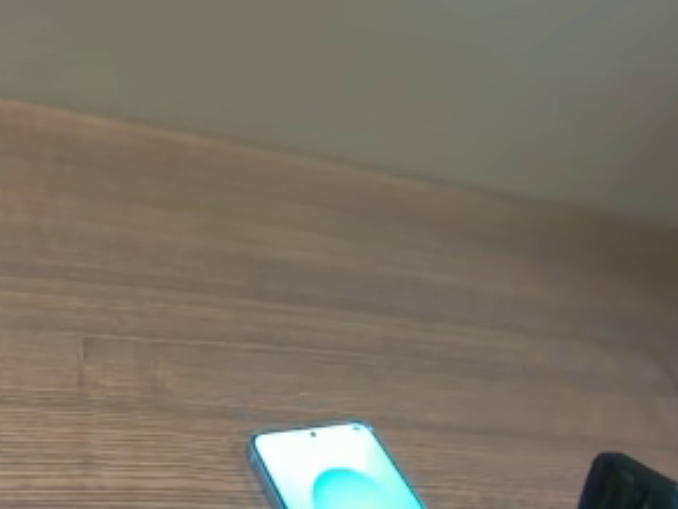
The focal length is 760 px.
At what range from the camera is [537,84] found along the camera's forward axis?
0.733 m

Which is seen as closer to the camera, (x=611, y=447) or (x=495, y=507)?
(x=495, y=507)

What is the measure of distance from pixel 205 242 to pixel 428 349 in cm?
15.8

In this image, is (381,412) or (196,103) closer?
(381,412)

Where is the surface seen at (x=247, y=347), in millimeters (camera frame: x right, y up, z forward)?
(-52, -51, 418)

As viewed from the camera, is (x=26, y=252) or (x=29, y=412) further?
(x=26, y=252)

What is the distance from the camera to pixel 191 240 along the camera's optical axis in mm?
488

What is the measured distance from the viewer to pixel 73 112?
1.907 feet

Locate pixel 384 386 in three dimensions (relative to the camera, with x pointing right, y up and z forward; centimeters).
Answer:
(2.4, -7.5, 43.9)

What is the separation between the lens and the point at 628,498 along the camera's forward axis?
0.092 meters

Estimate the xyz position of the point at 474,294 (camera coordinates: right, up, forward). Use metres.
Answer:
(0.097, -0.029, 0.579)

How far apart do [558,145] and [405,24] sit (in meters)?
0.227

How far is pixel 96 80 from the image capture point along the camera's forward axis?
0.580m

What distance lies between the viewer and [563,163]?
799mm

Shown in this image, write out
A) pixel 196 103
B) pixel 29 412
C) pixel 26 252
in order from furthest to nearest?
1. pixel 196 103
2. pixel 26 252
3. pixel 29 412

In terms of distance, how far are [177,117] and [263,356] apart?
0.938 ft

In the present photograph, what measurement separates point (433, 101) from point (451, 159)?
6.9 cm

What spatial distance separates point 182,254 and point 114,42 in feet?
0.682

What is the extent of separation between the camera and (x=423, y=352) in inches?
19.14

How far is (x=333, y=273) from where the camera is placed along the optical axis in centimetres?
52.4

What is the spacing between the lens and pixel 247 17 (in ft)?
1.953

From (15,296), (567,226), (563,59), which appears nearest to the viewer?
(15,296)

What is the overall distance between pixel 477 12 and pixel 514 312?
0.266 metres
